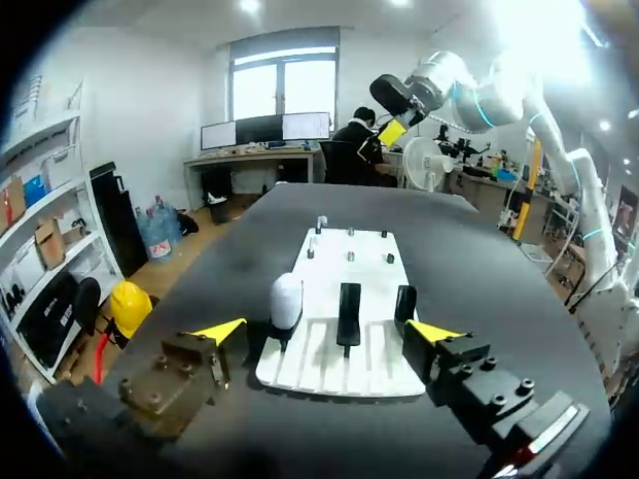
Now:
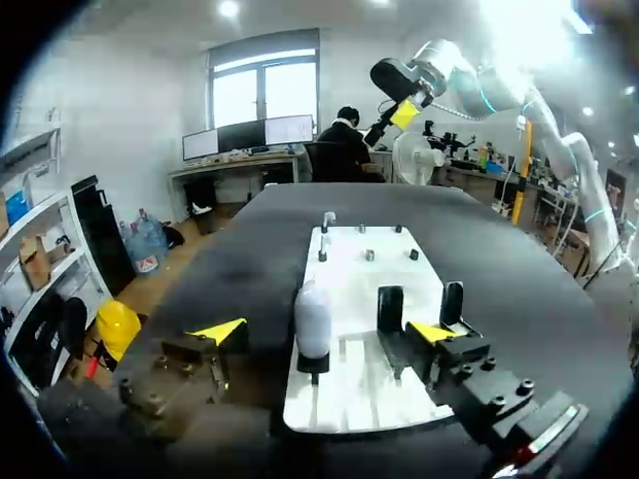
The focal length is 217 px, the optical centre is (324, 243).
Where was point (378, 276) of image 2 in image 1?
[355, 275]
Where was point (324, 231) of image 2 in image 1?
[318, 232]
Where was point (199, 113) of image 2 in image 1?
[218, 105]
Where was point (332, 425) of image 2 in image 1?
[289, 383]
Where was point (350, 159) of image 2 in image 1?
[363, 159]
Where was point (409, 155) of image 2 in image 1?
[419, 159]
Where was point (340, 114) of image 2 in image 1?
[356, 114]
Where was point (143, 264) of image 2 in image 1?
[156, 249]
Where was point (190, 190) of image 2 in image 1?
[206, 179]
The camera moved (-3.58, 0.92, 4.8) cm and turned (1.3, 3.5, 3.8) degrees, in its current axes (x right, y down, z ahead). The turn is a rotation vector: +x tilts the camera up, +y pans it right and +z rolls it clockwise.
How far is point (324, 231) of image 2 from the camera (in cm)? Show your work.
In image 1: (318, 232)
Lens distortion: small
Without the rotation = (318, 232) rotated by (-1.3, -3.5, -3.8) degrees = (304, 238)
Shift in x = 304 - 324 = -20 px
Pixels from centre = 304 - 324 = -20 px
Depth = (focal length * move right - pixels from centre * move ahead) / shift = (217 * (-3.58) - (-20) * 4.8) / (-20) = (-776.86 - (-96)) / (-20) = -680.86 / (-20) = 34.0 cm
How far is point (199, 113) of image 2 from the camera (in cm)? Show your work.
In image 1: (218, 105)
Lens distortion: too large to triangulate
Estimated depth: about 230.4 cm
